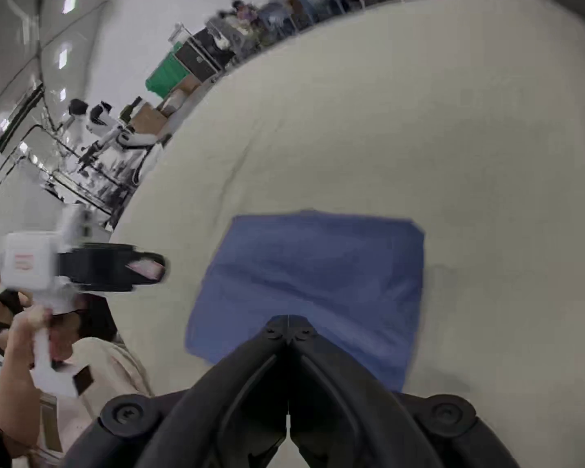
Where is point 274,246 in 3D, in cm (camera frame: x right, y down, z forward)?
(-2.2, 1.6, 28.0)

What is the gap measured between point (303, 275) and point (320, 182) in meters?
0.12

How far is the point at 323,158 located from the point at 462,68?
0.29 m

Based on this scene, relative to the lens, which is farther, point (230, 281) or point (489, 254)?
point (230, 281)

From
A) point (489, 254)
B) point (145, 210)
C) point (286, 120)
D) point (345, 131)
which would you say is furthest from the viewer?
point (145, 210)

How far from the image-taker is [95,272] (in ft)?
0.58

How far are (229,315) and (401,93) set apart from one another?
1.321 ft

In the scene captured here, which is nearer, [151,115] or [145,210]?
[145,210]

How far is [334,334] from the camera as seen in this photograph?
19.5cm

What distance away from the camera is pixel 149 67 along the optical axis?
19.940 ft

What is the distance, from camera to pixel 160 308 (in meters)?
0.37

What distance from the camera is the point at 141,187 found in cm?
96.2

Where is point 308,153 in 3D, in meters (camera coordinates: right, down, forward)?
(0.025, -0.120, 0.334)

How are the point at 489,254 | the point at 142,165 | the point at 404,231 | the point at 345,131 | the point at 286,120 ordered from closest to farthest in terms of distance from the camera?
the point at 489,254 → the point at 404,231 → the point at 345,131 → the point at 286,120 → the point at 142,165

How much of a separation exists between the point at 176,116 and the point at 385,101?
21.414 ft

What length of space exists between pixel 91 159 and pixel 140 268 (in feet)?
8.25

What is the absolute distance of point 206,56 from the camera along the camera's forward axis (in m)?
3.83

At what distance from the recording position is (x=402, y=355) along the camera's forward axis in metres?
0.15

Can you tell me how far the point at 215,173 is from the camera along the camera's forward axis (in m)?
0.48

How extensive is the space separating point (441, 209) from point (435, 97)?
0.616 feet

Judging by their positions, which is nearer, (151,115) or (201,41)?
(201,41)

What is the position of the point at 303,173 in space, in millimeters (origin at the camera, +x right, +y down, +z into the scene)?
(15, -85, 319)

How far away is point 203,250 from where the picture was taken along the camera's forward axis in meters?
0.37
